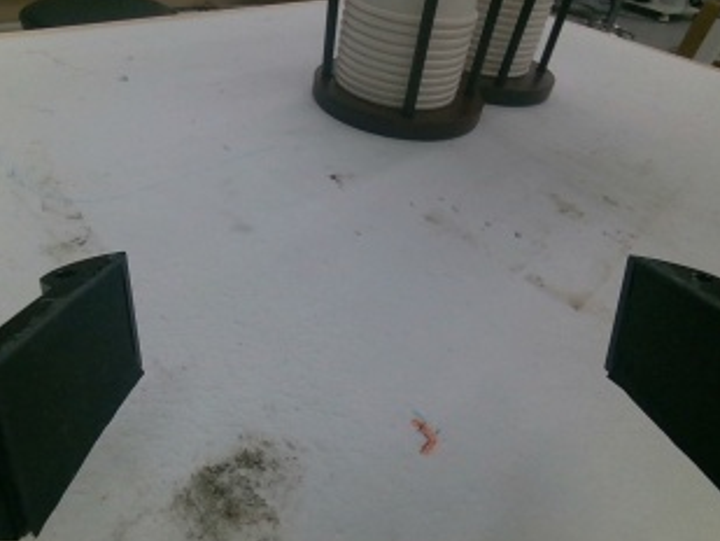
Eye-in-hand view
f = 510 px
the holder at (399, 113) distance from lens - 11.3 inches.
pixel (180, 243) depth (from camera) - 7.4 inches.
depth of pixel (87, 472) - 4.6 inches.
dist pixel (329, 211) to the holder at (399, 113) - 3.8 inches.
